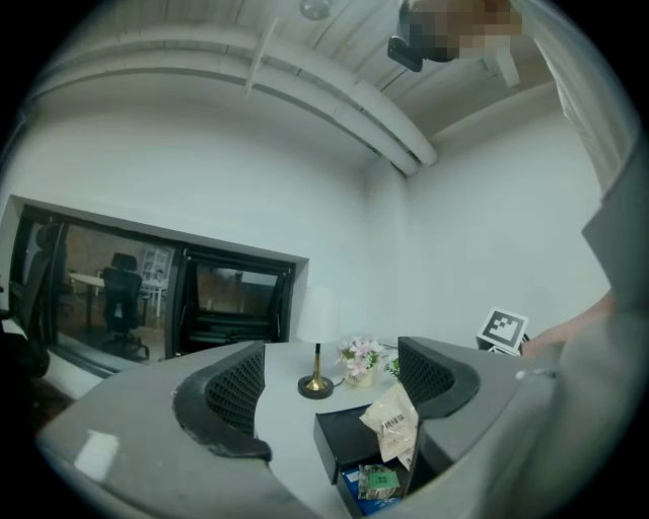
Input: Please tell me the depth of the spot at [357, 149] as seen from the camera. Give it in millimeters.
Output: Roughly 1387 mm
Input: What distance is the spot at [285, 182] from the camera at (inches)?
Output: Roughly 44.0 in
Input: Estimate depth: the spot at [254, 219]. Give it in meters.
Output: Roughly 0.963 m
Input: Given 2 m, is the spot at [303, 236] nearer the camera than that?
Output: Yes
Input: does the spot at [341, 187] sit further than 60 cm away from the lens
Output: Yes
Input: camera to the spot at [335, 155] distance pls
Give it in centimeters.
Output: Roughly 145.0 cm
